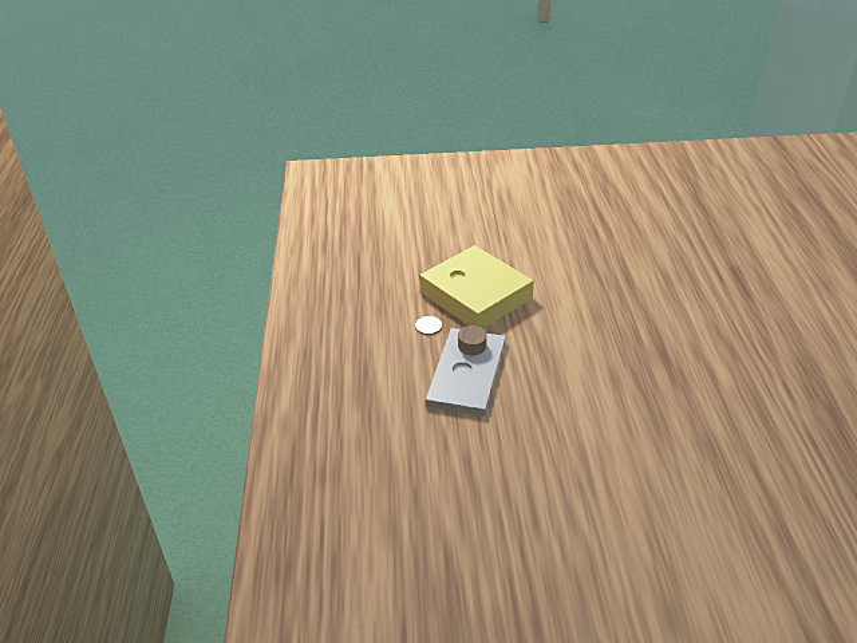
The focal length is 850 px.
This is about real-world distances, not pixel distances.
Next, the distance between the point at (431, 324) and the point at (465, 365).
~6.4 cm
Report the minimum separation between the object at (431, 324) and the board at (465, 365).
~1.1 cm
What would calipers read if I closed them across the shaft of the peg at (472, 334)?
~2.5 cm
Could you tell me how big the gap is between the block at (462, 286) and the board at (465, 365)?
~0.9 cm
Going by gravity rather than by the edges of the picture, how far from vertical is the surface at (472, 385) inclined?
~90 degrees
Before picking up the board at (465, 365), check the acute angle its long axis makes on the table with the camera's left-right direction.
~76 degrees
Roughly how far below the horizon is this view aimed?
~40 degrees
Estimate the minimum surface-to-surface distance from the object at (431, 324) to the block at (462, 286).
~1.5 cm
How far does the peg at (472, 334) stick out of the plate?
~1.3 cm
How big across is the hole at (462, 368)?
~1.7 cm
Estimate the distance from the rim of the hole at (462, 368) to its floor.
~0.3 cm
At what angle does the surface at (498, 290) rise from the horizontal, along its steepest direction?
~0 degrees
